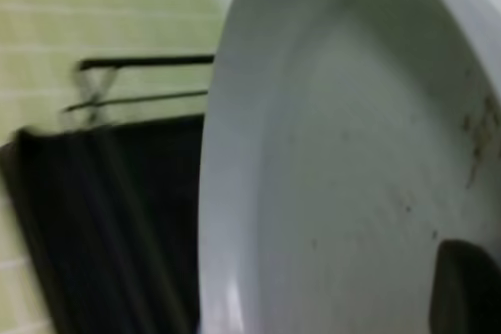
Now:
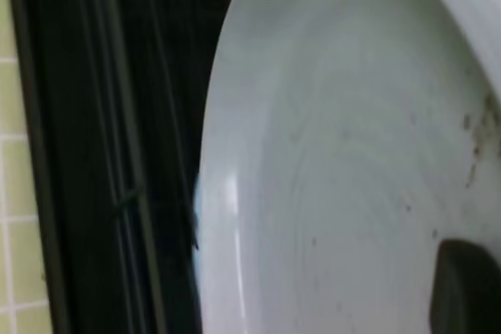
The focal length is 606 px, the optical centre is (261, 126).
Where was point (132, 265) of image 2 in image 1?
out of view
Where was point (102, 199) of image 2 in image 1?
out of view
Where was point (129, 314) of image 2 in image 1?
out of view
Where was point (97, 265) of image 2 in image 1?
out of view
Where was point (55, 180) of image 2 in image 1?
out of view
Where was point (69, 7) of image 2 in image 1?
[64, 206]
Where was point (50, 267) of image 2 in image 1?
out of view
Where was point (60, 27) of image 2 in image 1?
[60, 224]
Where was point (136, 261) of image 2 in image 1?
out of view
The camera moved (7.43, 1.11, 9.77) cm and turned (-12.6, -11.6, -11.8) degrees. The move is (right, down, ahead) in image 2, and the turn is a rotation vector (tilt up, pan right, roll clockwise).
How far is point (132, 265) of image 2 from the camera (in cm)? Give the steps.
In image 1: out of view, so can't triangulate
Estimated depth ≈ 38.2 cm
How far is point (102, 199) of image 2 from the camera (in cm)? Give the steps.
In image 1: out of view, so can't triangulate
Estimated depth ≈ 38.6 cm
